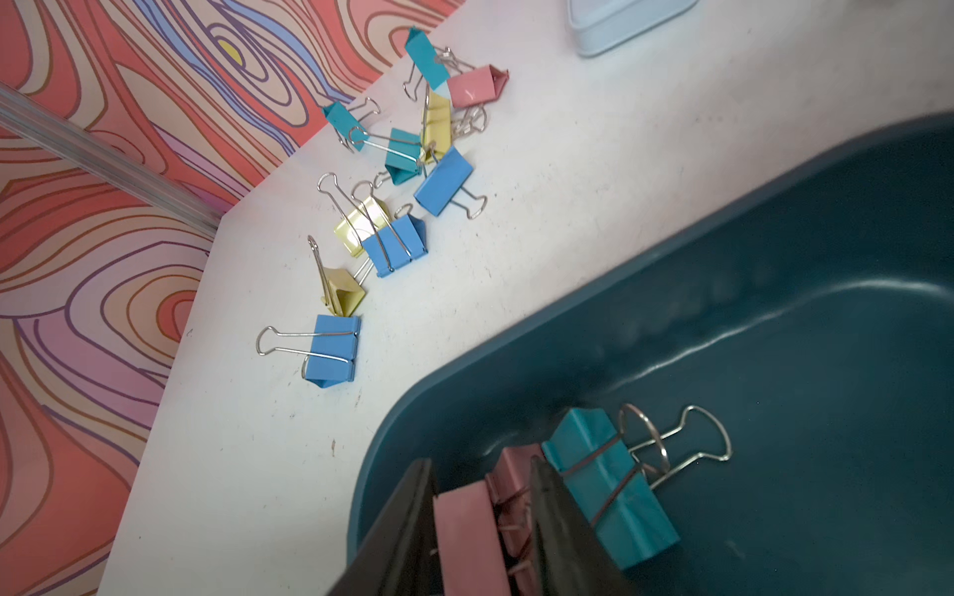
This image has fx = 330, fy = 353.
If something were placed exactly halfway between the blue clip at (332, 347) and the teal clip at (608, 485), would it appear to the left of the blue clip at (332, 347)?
No.
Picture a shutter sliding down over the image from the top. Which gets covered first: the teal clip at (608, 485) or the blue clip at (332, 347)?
The blue clip.
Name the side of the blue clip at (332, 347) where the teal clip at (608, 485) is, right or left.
Right.
